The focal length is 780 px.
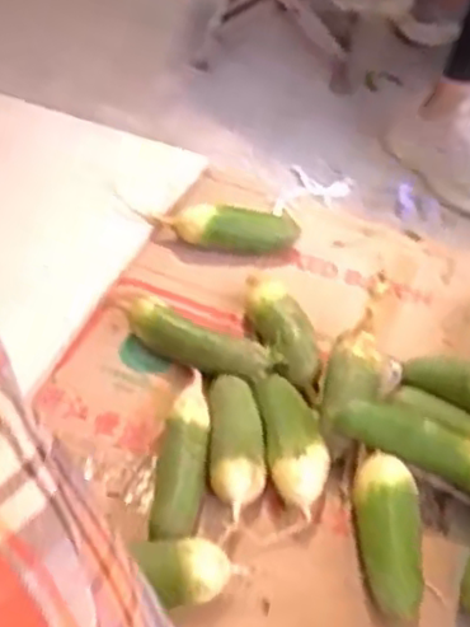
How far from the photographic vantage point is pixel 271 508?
780mm

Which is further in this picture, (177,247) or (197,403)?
(177,247)

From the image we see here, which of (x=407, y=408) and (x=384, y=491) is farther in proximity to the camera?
(x=407, y=408)

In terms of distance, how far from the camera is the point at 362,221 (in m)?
1.15

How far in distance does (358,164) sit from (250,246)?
11.72 inches

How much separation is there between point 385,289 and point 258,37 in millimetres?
616

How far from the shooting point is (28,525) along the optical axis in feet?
0.41

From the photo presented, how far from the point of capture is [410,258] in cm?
110.7

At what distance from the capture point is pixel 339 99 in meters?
1.39

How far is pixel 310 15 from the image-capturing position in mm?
1392

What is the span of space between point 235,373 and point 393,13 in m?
0.98

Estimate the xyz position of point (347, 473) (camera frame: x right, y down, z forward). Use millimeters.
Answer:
(117, 169, 814)

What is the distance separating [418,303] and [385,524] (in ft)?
1.30

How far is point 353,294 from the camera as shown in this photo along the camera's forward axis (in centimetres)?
104.9

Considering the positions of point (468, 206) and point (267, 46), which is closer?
point (468, 206)

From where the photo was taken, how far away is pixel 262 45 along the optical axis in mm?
1446

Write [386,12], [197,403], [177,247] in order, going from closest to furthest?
1. [197,403]
2. [177,247]
3. [386,12]

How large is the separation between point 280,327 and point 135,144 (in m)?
0.43

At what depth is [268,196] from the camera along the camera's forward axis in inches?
45.44

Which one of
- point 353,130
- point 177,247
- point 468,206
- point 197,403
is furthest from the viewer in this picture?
point 353,130

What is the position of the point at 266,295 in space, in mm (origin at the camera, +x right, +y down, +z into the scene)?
(36, -19, 954)

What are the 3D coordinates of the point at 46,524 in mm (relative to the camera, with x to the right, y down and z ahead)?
(-32, 36, 128)

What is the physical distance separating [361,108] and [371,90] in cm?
3.9
